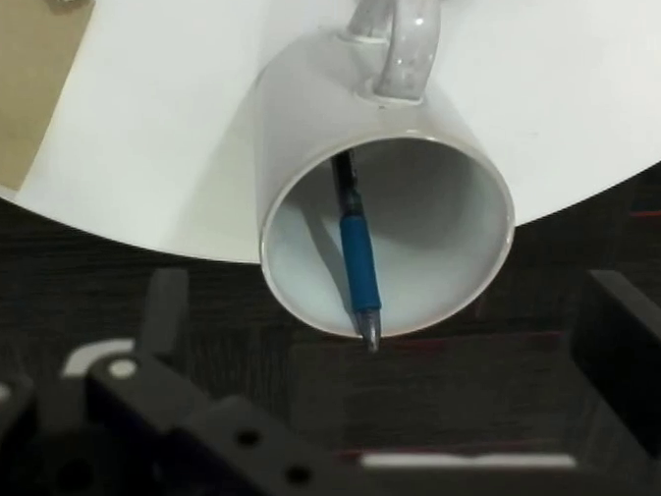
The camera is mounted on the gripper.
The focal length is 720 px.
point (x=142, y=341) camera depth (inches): 5
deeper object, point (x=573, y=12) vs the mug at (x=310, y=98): point (x=573, y=12)
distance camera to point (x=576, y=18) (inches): 14
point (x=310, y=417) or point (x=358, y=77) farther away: point (x=310, y=417)
